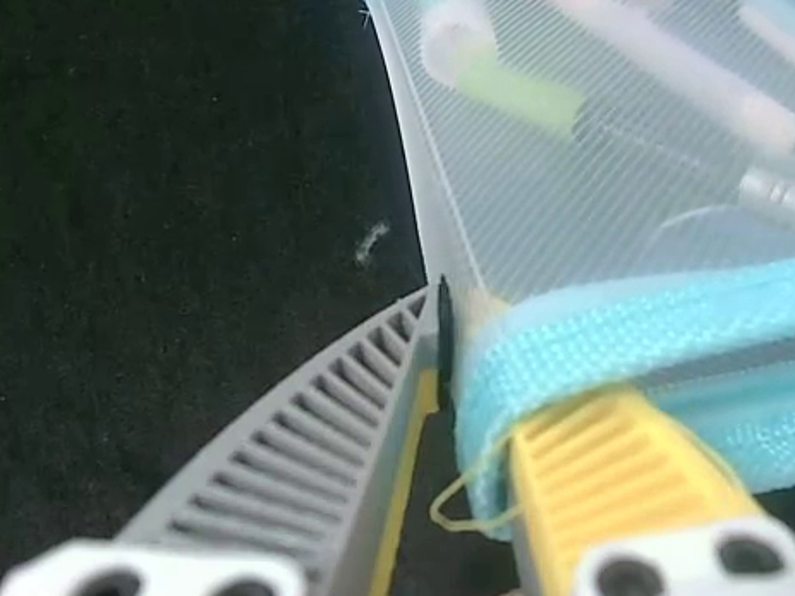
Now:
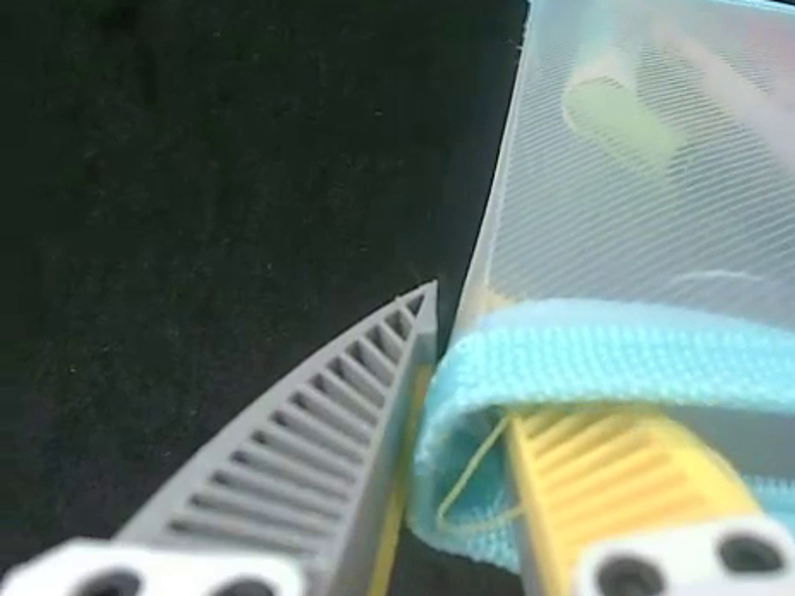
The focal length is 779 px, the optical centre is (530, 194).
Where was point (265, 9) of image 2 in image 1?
[70, 18]
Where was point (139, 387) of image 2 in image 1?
[46, 427]
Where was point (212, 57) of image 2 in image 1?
[28, 81]
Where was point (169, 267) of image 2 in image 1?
[42, 303]
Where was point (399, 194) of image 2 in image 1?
[256, 176]
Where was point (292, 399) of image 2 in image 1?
on the gripper
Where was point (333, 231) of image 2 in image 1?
[199, 227]
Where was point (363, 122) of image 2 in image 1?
[201, 111]
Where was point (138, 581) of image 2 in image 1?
on the gripper
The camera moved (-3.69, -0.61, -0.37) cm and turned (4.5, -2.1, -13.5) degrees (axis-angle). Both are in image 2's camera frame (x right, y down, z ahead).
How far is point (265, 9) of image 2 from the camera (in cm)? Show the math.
In image 1: (70, 18)
Lens distortion: small
With the camera's turn undone = (70, 18) rotated by (-4.5, 2.1, 13.5) degrees = (160, -11)
Parallax in x = 160 − 265 = -105 px
Pixels from centre = 160 − 530 = -370 px
Depth = (focal length × move right − pixels from centre × move ahead) ÷ parallax = (779 × (-3.69) − (-370) × (-0.37)) ÷ (-105) = (-2874.51 − 136.9) ÷ (-105) = -3011.41 ÷ (-105) = 28.7 cm
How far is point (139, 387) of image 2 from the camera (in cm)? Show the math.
In image 1: (46, 427)
Lens distortion: small
With the camera's turn undone = (46, 427) rotated by (-4.5, 2.1, 13.5) degrees = (27, 371)
Parallax in x = 27 − 139 = -112 px
Pixels from centre = 27 − 530 = -503 px
Depth = (focal length × move right − pixels from centre × move ahead) ÷ parallax = (779 × (-3.69) − (-503) × (-0.37)) ÷ (-112) = (-2874.51 − 186.11) ÷ (-112) = -3060.62 ÷ (-112) = 27.3 cm
